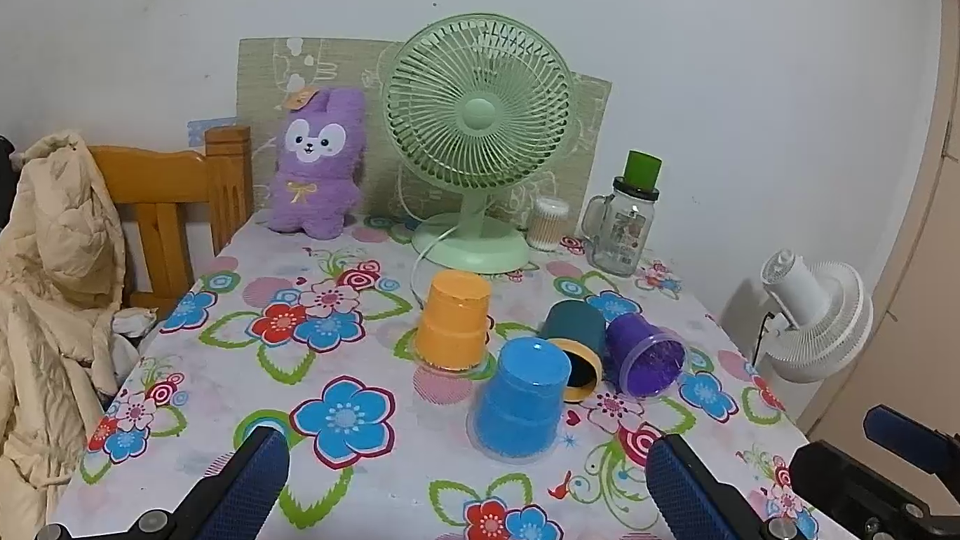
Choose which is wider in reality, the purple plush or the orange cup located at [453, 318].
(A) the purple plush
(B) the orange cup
A
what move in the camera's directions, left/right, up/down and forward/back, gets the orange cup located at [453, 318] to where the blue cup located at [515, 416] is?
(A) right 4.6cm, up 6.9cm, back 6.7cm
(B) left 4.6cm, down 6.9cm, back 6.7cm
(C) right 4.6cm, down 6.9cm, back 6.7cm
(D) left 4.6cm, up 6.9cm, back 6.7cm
C
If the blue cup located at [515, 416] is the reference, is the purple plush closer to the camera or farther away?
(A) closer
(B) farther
B
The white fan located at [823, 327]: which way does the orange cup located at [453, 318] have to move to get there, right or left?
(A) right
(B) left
A
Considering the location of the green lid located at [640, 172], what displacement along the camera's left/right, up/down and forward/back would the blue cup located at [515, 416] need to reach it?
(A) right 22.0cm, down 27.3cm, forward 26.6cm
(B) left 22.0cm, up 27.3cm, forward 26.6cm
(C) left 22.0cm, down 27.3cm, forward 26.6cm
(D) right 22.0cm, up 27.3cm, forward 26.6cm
D
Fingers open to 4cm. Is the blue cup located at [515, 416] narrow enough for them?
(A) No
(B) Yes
A
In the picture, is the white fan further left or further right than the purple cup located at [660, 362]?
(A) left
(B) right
B
